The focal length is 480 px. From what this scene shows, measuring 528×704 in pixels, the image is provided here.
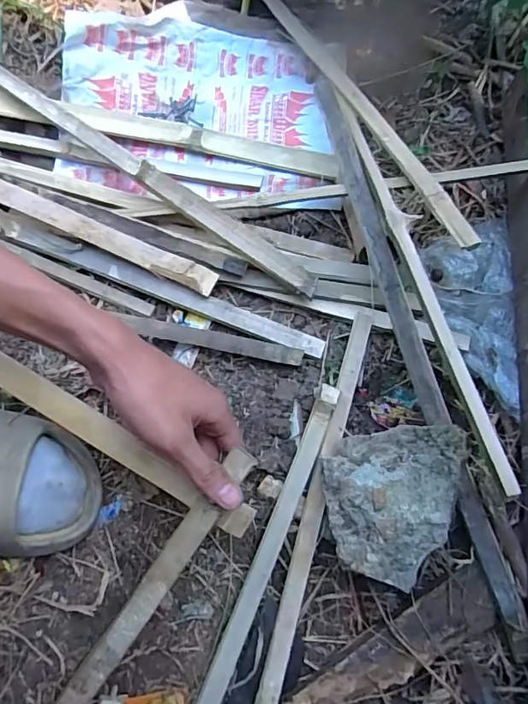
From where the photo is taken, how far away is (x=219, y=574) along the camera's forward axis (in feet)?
1.34

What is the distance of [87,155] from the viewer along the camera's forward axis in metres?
0.51

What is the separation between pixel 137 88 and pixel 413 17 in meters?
0.37

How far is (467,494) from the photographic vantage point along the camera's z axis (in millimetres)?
385

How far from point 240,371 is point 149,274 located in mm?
130

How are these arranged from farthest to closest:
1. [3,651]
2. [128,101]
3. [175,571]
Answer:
1. [128,101]
2. [3,651]
3. [175,571]

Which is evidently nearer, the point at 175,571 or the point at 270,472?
the point at 175,571

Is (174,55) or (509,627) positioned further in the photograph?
(174,55)

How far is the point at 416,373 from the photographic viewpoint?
41.2 cm

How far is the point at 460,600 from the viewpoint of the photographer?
14.73 inches

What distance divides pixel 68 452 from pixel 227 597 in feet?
0.60

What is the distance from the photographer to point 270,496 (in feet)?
1.39

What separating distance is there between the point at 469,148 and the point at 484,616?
0.43 metres

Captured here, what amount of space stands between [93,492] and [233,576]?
13.9 centimetres

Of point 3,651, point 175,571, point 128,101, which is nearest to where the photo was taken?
point 175,571

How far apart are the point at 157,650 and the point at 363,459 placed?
0.23 metres

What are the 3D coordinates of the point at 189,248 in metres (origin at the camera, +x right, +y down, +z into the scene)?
(-0.074, -0.102, 0.473)

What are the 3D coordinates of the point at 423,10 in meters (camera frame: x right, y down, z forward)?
(0.204, -0.437, 0.617)

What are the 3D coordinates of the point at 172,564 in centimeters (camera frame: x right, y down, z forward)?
(-6.4, 14.9, 33.9)

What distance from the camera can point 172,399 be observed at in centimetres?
32.7

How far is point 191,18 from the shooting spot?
539mm

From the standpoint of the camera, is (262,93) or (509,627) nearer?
(509,627)

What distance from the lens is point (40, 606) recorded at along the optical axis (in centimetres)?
39.2
